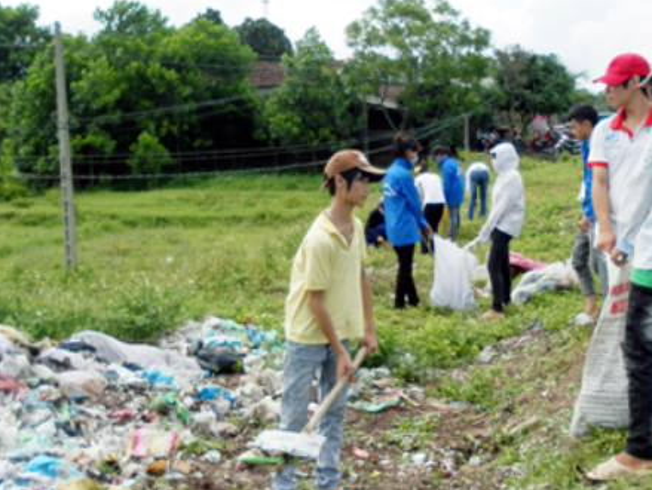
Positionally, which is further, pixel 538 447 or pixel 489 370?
pixel 489 370

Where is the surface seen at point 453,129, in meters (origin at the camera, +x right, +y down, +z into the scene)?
(6.00, -5.42, 35.71)

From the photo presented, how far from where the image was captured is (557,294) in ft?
25.8

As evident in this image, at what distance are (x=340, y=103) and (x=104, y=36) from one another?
12.3 meters

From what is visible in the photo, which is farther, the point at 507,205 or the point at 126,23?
the point at 126,23

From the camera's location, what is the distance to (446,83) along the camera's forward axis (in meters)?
35.7

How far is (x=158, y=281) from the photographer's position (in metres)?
12.4

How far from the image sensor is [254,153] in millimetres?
37322

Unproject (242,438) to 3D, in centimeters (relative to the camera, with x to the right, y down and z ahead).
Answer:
(-57, 133, 519)

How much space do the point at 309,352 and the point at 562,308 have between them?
407 cm

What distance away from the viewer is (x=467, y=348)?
22.2 feet

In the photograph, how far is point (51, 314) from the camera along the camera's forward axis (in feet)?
22.0

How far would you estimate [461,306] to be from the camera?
8.02 metres

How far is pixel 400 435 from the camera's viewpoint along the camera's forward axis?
16.8 ft

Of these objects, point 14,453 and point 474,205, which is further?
point 474,205

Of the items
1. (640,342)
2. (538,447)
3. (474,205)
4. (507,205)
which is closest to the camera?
(640,342)

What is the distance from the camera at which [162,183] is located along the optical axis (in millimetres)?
35982

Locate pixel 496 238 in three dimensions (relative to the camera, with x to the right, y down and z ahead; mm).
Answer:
(1613, -64, 7208)

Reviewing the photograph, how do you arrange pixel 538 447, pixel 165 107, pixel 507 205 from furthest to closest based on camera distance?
pixel 165 107 → pixel 507 205 → pixel 538 447

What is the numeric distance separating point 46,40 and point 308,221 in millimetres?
28505

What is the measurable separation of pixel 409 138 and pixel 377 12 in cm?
2966

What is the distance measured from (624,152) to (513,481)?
1.94 m

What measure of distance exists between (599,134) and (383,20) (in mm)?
32991
